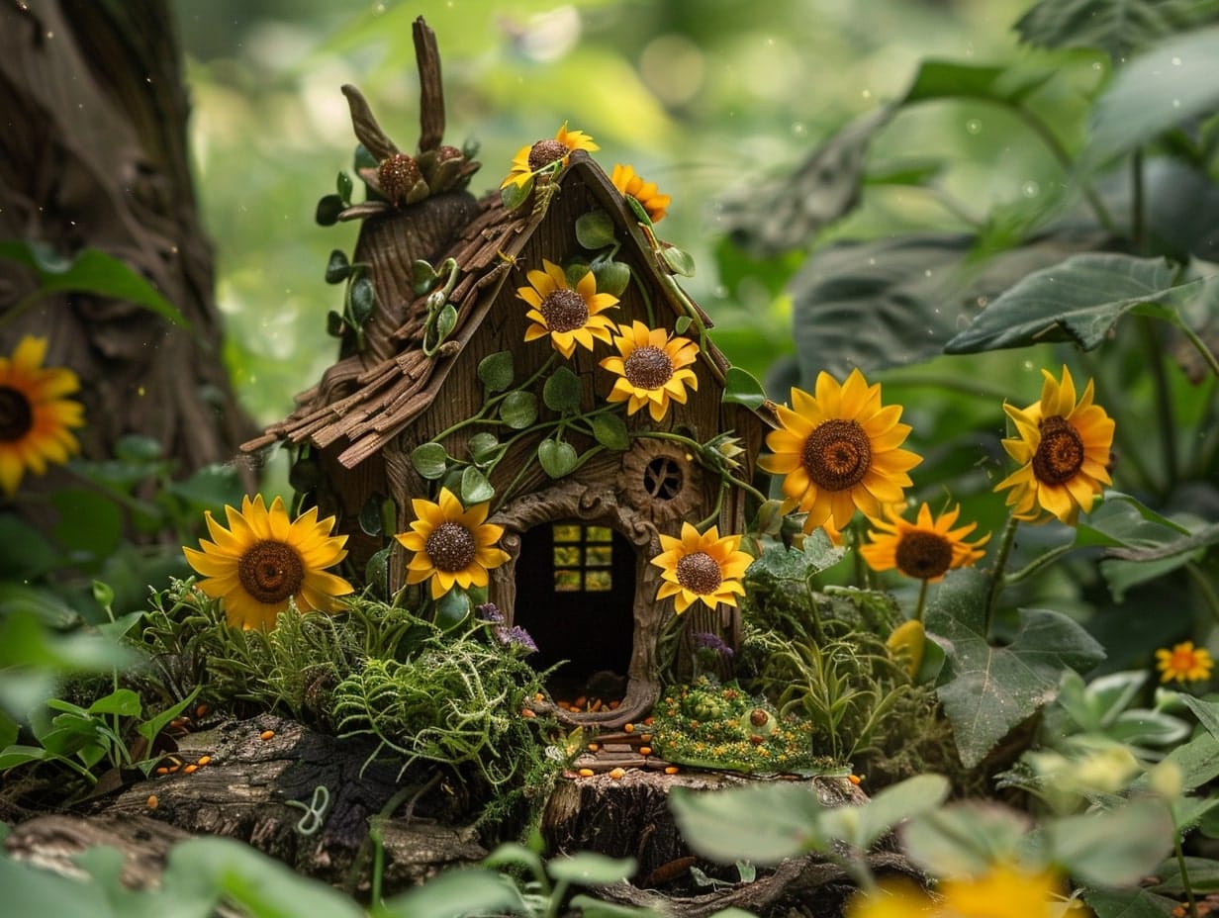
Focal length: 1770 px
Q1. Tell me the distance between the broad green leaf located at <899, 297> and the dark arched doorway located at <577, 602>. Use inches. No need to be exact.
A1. 8 inches

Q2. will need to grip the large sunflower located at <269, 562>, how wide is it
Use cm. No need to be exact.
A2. 5 centimetres

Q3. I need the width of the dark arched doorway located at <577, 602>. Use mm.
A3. 47 millimetres

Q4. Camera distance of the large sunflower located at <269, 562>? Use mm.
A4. 610 millimetres

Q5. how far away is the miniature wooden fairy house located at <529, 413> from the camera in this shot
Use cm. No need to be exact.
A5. 62 centimetres

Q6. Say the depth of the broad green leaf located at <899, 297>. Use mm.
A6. 784 millimetres

